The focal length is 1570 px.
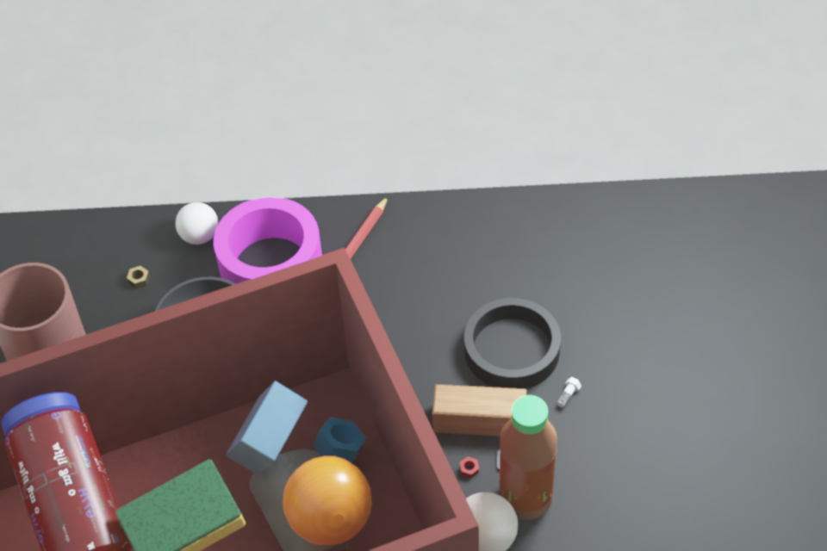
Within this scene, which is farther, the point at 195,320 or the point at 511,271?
the point at 511,271

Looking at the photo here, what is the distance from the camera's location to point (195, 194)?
8.725 feet

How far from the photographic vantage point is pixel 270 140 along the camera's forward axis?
8.945 feet

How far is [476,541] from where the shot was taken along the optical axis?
124.3 centimetres

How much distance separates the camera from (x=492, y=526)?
1.354m

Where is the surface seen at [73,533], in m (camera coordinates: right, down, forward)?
(-0.273, 0.207, 1.261)

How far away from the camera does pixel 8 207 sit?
2656mm

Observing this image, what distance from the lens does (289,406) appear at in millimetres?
1349

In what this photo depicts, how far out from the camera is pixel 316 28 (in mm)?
2889

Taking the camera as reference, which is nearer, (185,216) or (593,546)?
(593,546)

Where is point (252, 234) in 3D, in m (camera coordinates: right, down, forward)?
(-0.165, -0.042, 1.609)

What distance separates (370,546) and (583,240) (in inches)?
15.93

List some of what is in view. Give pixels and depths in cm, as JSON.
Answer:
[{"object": "bolt", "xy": [568, 391], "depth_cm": 148.4}, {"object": "ball", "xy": [494, 521], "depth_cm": 135.5}]

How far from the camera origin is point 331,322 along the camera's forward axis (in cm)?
144.9

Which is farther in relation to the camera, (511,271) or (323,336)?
(511,271)

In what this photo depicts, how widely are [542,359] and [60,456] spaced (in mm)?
465

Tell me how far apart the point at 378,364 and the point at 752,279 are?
1.435 ft

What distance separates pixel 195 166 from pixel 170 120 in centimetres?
12.2
